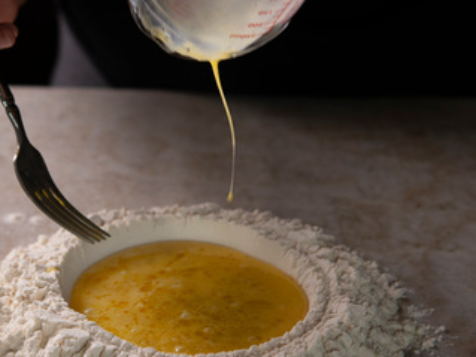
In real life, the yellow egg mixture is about 11.8 cm long.
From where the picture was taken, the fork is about 78.3 cm away.
